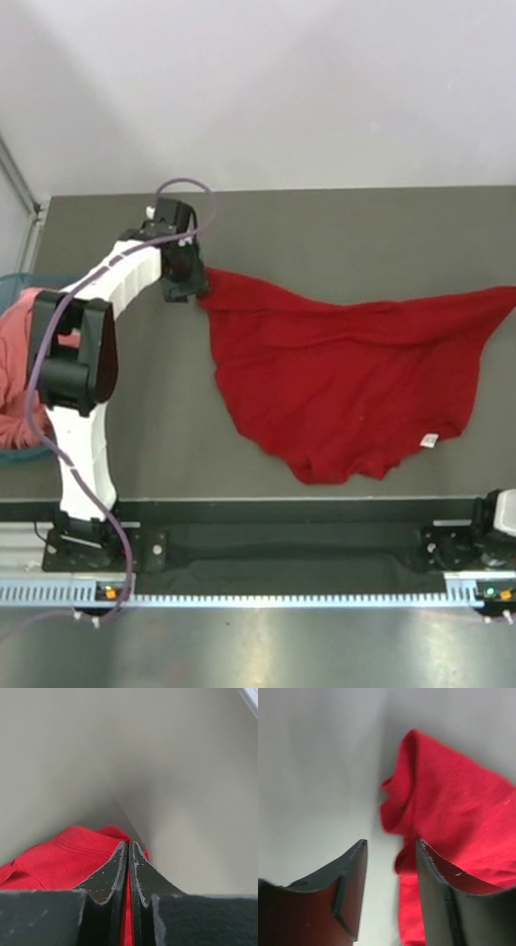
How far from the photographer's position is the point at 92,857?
1.045ft

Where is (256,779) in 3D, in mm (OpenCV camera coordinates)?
(151, -44, 271)

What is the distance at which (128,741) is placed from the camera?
0.31 metres

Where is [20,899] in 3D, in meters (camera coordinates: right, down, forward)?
(-0.015, 0.012, 0.034)

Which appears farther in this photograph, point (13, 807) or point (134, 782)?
point (13, 807)

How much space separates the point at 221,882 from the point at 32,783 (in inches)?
11.72

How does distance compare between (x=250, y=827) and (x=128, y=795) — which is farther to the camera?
(x=128, y=795)

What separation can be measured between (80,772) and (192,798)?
0.16 m

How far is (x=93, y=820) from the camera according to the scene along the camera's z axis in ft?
1.08

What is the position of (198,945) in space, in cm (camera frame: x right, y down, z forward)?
(0.9, 1.6, 3.0)

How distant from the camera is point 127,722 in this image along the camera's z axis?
0.999 ft

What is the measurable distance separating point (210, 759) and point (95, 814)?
0.17 metres

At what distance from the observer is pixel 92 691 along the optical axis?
31.3cm

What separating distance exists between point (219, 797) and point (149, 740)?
113 millimetres

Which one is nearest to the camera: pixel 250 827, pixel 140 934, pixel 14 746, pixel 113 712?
pixel 140 934

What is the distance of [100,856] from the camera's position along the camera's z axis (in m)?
0.32

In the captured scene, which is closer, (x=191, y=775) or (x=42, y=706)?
(x=191, y=775)

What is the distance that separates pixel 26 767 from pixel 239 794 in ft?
0.98

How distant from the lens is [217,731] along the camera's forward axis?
27.8 cm

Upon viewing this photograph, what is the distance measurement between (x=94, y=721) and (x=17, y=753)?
13.0 centimetres

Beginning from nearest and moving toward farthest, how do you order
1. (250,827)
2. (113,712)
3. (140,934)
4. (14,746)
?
1. (140,934)
2. (250,827)
3. (113,712)
4. (14,746)

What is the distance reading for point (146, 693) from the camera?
29.5 cm

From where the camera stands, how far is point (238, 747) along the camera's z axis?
273mm
